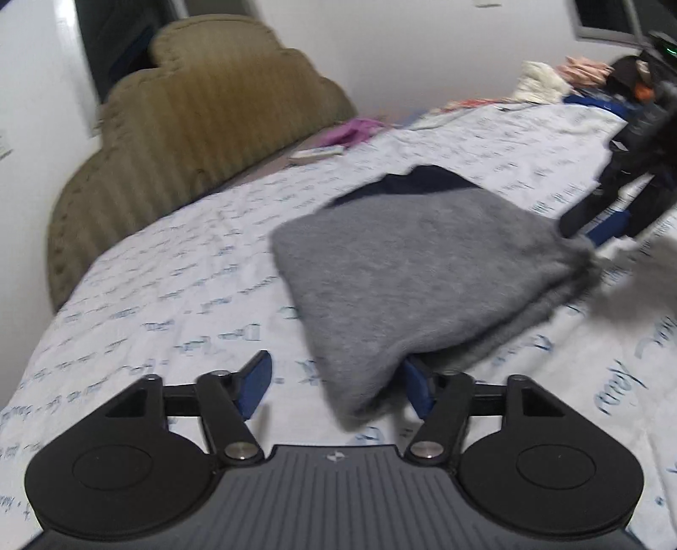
Could you estimate how far the purple cloth @ (355, 128) is from the camera?
1001 mm.
Could you estimate how far the white bedsheet @ (169, 296) is from the camera?
335 mm.
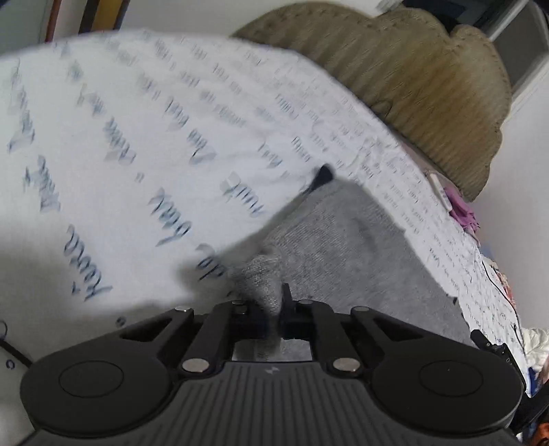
Could you estimate how far the spot at pixel (134, 344) is from the camera?
63 mm.
Could you estimate how far the spot at pixel (489, 204) is from the camera?
1572 mm.
